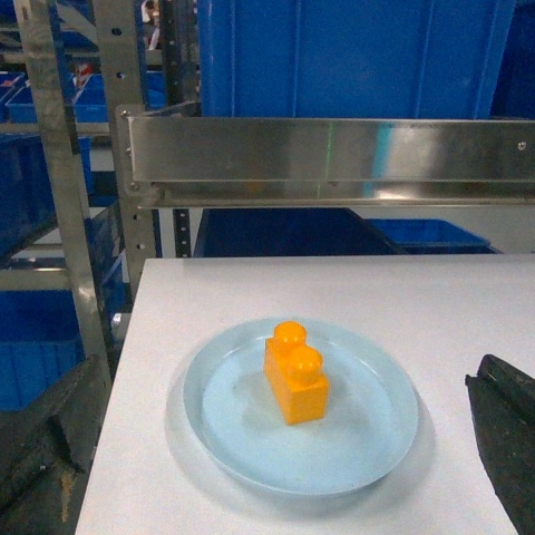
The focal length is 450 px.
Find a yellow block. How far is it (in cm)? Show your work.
Location: (294, 373)
Edge pixels: (283, 322), (308, 421)
Apparent size = sqrt((308 - 283)**2 + (421 - 322)**2) = 102 px
Physical size ~ 7.8 cm
Distance from the camera = focal length * physical size / apparent size = 450 * 7.8 / 102 = 34.4 cm
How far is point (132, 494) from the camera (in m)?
0.298
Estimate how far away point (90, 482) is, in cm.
30.5
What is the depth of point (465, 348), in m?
0.435
